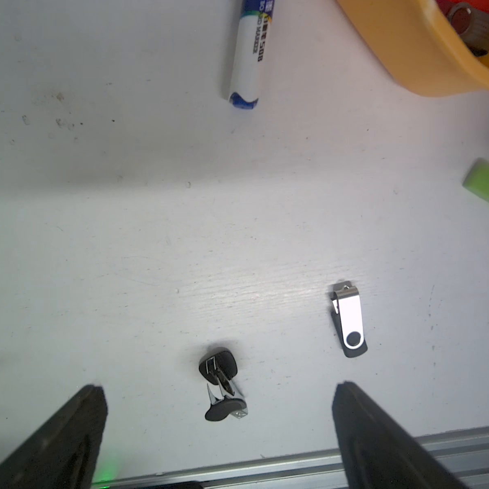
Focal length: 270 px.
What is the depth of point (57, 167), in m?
0.19
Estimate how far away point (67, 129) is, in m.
0.18
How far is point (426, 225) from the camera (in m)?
0.21
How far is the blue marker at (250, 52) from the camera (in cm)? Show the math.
Physical size: about 1.8 cm
Edge pixels: (235, 50), (264, 55)
Size in the image = sqrt((264 - 235)^2 + (55 - 50)^2) = 29 px
Depth = focal length * physical size / size in the image = 270 * 1.8 / 29 = 16.8 cm
